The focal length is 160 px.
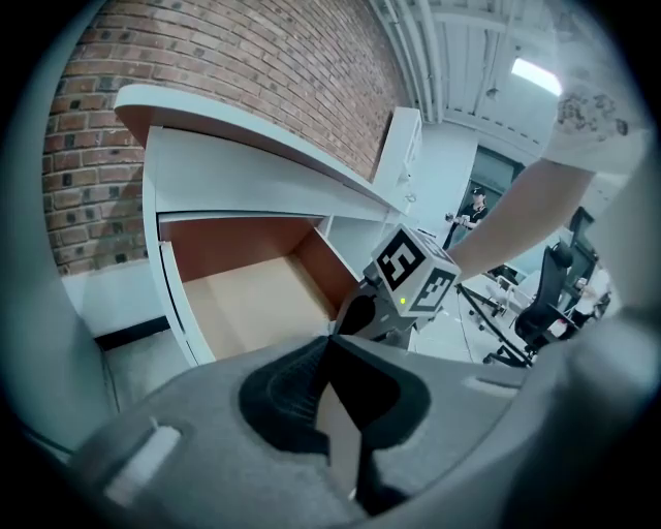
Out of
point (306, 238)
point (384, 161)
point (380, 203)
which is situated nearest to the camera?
point (306, 238)

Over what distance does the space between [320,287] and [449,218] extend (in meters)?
2.46

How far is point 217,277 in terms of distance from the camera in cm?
24.0

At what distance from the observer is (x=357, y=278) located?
33.5 cm

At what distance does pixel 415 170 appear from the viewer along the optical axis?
2.05 meters

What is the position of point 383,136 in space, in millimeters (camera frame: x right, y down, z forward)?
(608, -1394, 1421)

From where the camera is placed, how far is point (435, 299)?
0.14 metres

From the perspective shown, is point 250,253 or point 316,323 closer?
point 250,253

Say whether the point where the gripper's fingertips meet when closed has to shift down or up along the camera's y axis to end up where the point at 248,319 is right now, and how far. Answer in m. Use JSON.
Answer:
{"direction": "down", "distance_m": 0.045}

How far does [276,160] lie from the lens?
17.5cm

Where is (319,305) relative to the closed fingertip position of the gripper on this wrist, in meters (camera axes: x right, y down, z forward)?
(-0.031, 0.050, 0.249)

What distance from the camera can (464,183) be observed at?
1.93 m

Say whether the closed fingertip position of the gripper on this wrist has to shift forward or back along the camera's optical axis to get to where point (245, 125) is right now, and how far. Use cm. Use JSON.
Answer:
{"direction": "back", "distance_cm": 2.3}

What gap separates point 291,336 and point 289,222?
21.2 cm

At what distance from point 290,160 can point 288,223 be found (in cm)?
11.4

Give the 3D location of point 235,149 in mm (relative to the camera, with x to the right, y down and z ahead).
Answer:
(-98, -118, 129)

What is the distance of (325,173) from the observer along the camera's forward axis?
0.24m

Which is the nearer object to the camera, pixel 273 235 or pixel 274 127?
pixel 274 127

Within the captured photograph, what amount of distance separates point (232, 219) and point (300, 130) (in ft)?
2.78

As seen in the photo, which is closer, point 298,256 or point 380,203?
point 298,256

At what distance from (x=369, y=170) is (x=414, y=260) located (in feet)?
5.67

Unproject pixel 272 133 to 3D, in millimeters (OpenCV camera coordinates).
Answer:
(-48, -107, 105)

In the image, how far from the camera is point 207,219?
0.495ft

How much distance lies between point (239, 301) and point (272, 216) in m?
0.15

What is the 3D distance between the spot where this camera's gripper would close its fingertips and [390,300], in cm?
11.1

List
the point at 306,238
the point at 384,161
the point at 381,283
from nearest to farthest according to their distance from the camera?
1. the point at 381,283
2. the point at 306,238
3. the point at 384,161

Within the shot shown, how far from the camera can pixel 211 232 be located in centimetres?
17.1
